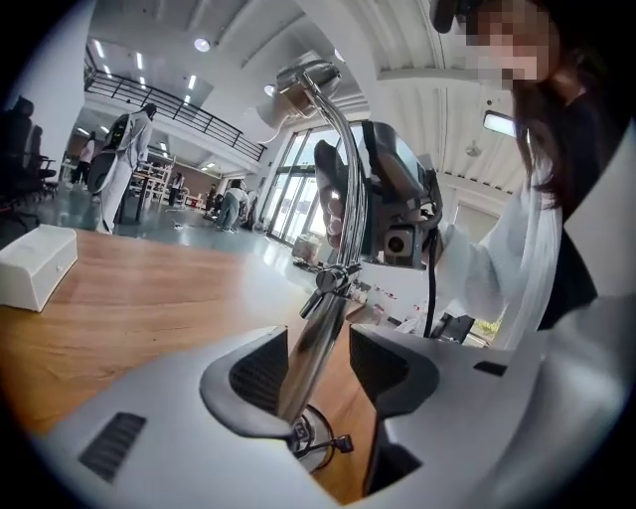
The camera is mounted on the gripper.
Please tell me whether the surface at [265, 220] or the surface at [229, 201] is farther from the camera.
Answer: the surface at [265, 220]
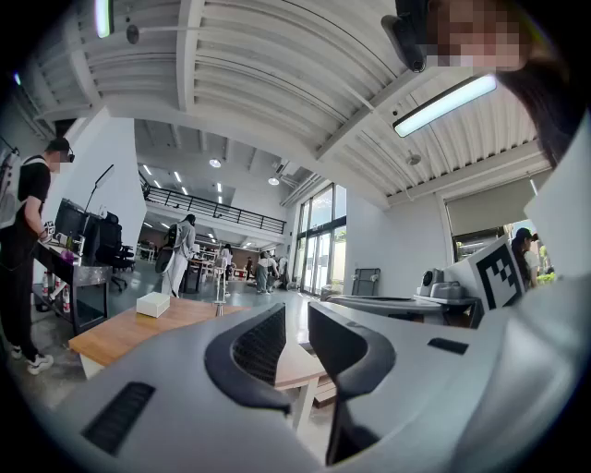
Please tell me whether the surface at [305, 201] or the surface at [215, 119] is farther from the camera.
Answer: the surface at [305, 201]
